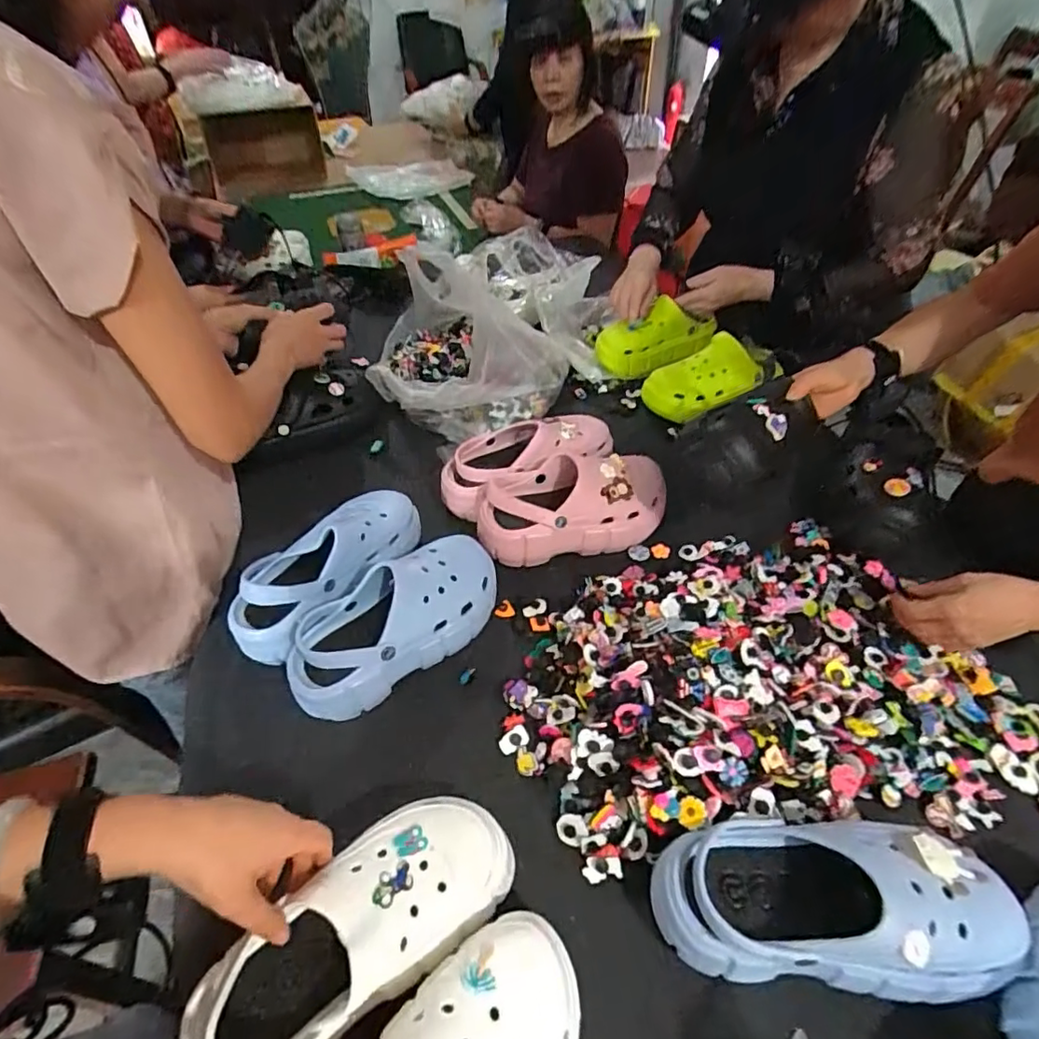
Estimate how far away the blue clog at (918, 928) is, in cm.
43.3
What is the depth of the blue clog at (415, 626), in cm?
63.6
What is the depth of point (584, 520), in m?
0.714
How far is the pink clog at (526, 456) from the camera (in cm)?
81.7
